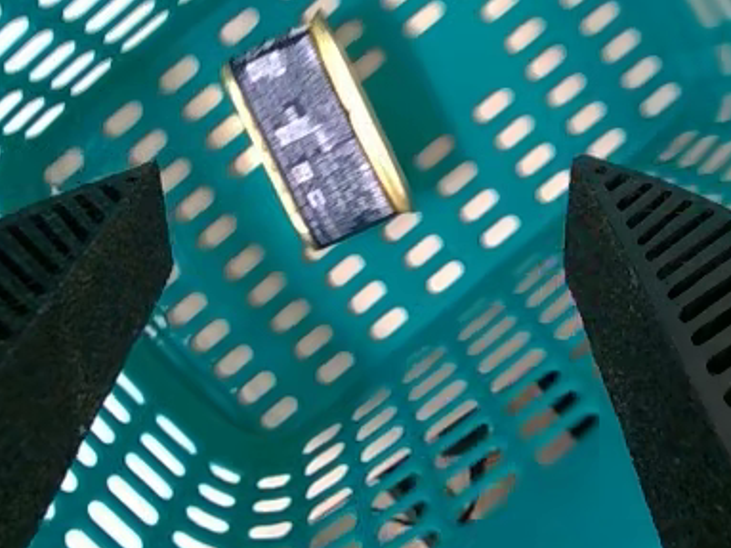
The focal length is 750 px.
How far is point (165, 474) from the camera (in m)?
0.326
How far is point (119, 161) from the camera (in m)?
0.369
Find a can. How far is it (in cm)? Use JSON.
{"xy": [315, 130], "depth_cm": 32.1}
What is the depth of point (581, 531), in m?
0.210
